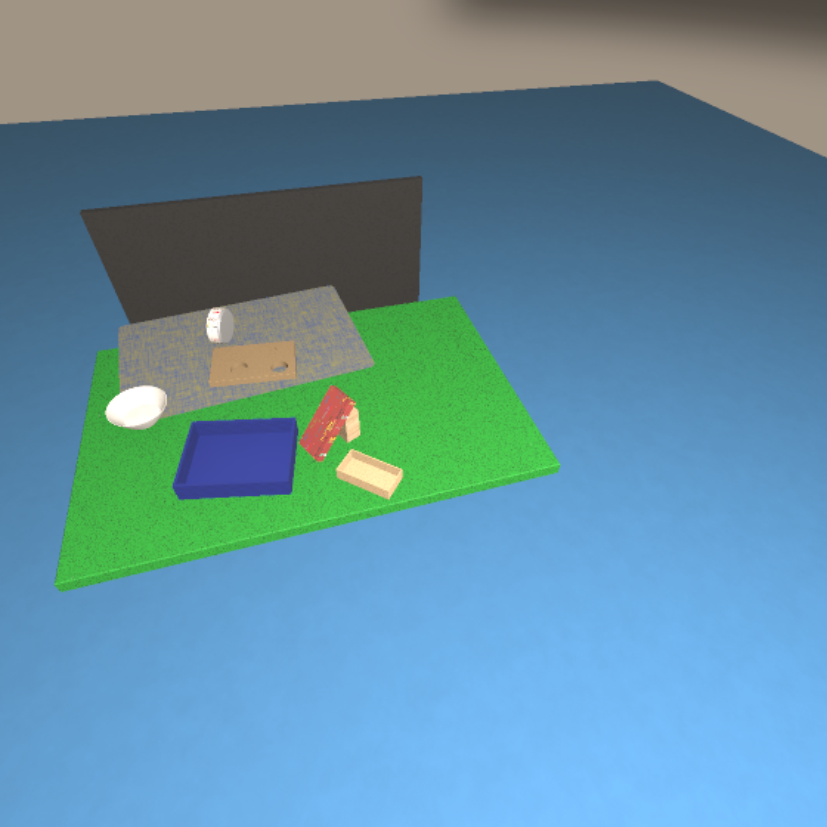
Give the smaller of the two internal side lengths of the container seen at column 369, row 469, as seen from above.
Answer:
~5.3 centimeters
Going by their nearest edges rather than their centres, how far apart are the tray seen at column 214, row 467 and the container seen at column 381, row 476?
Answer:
~8.3 centimeters
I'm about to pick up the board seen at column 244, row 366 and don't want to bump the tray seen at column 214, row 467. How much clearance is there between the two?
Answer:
~14.1 centimeters
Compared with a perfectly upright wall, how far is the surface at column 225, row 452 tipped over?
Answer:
~90 deg
